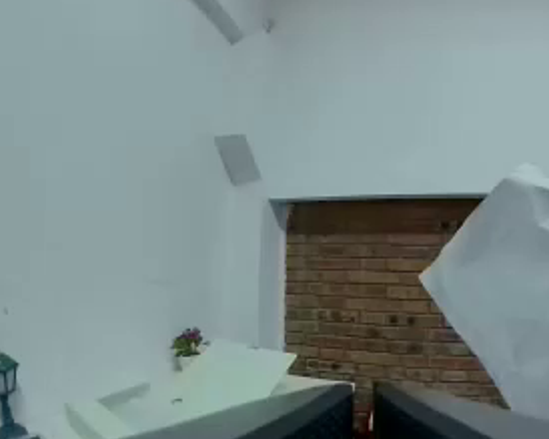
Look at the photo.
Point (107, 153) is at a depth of 86.2 centimeters.
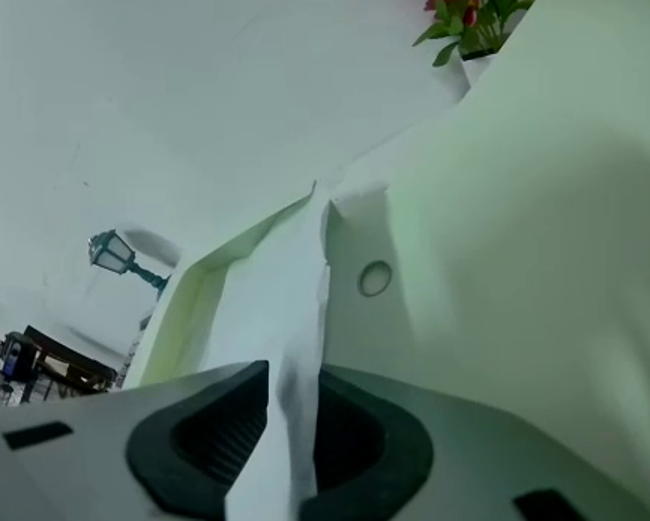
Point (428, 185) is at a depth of 18.9 centimeters.
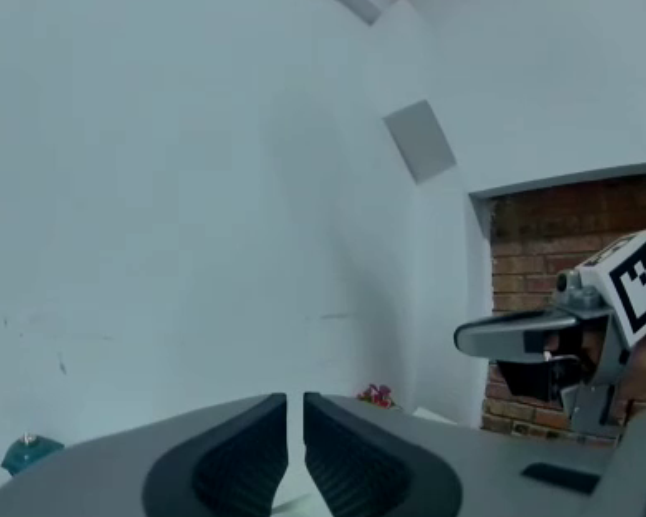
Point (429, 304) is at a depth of 76.2 centimeters.
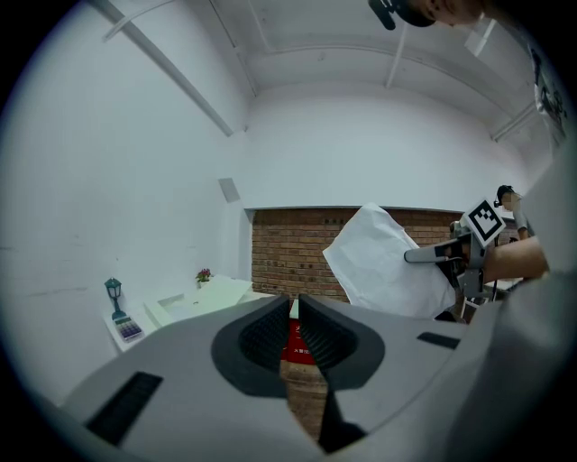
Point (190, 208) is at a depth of 83.0 centimeters.
